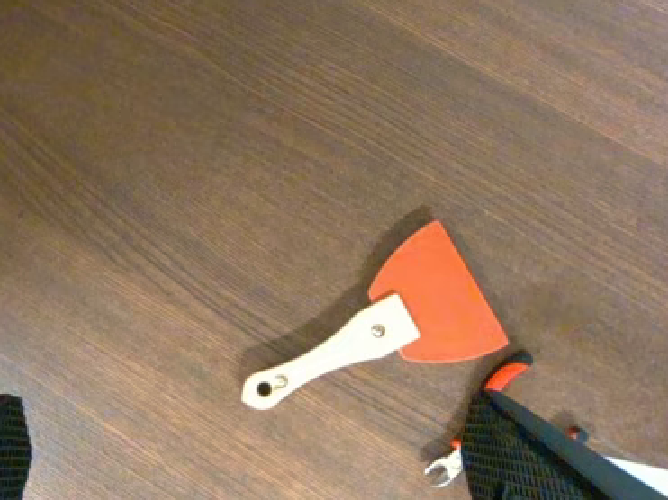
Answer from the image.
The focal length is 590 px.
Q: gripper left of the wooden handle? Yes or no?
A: yes
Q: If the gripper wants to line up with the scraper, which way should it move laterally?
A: right
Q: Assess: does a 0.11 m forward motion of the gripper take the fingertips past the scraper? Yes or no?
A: no
